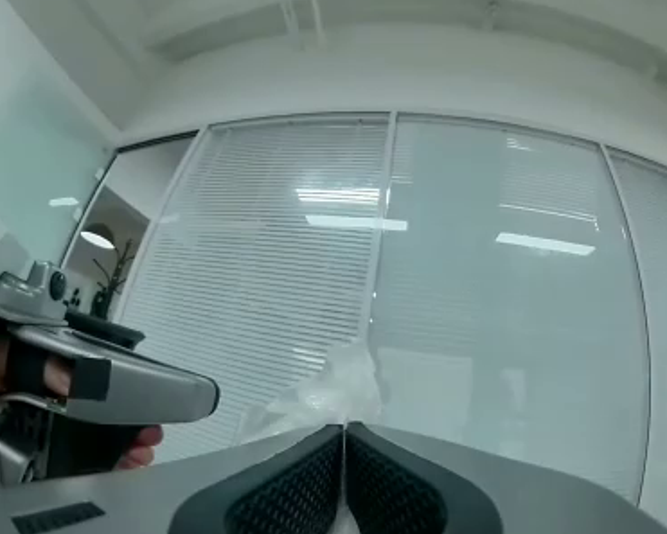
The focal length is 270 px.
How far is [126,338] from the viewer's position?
54.6 cm

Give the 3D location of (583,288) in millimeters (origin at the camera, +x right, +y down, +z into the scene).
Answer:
(890, 64, 744)

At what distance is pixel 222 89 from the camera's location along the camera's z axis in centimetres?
161.4

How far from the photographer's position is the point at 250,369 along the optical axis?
86.9 cm

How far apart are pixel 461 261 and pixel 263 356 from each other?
75.4 cm

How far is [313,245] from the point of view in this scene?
101.7 cm

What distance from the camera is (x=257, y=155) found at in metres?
1.290

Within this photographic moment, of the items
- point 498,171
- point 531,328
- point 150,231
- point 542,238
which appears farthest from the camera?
point 150,231

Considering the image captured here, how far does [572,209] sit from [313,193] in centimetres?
108.2

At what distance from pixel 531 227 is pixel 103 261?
2557 mm

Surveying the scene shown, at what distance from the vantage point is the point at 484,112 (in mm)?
1124

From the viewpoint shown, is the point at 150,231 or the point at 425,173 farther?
the point at 150,231

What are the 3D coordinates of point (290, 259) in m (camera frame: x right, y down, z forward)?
(-0.161, -0.027, 1.011)

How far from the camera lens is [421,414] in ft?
2.346

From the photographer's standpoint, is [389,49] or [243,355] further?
[389,49]

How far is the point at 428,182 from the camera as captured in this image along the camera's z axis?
1036 millimetres

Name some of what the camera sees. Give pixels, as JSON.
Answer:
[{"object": "wad", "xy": [329, 403]}]

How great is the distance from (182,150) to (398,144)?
128.2 cm
